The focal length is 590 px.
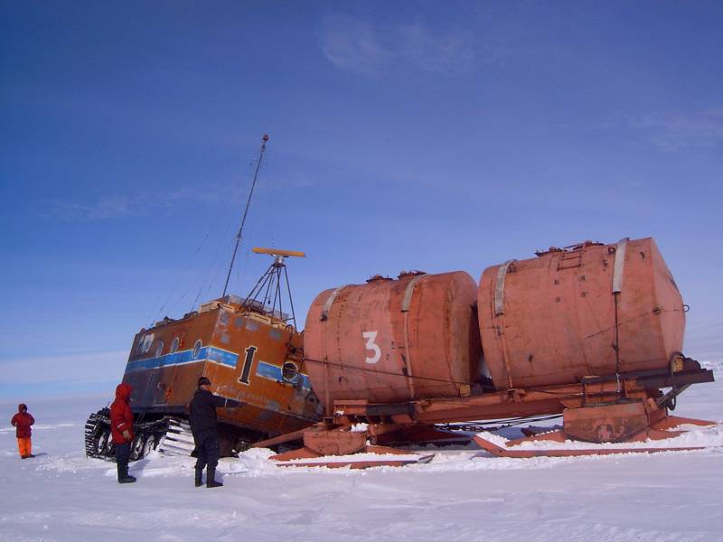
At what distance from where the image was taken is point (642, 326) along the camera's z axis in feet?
26.2

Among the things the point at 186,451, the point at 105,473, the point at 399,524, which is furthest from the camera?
the point at 186,451

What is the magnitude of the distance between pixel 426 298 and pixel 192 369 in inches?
220

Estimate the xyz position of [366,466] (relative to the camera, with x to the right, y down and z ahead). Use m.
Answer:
(0.07, 2.93, 8.86)

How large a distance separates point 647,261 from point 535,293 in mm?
1563

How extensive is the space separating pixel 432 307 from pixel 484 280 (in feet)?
3.21

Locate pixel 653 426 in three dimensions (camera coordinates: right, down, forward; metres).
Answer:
(4.05, 2.16, 8.18)

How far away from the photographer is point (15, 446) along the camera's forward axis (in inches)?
816

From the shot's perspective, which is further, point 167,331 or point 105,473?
point 167,331

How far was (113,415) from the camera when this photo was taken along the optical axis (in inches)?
348

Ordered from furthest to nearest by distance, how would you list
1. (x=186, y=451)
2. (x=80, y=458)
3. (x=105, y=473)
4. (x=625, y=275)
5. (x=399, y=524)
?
(x=80, y=458) → (x=186, y=451) → (x=105, y=473) → (x=625, y=275) → (x=399, y=524)

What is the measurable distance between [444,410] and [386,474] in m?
1.89

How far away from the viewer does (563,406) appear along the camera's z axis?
857cm

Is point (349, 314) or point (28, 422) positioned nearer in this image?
point (349, 314)

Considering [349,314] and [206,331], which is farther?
[206,331]

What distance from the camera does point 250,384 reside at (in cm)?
1226

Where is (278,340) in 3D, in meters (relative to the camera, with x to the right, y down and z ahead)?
(-1.80, 1.51, 12.88)

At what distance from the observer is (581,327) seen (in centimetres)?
838

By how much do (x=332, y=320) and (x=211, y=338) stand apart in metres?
3.02

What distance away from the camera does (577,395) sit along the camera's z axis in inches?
327

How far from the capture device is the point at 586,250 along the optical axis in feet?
29.0

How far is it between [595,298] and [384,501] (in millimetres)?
4325

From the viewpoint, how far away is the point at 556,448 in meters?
7.75
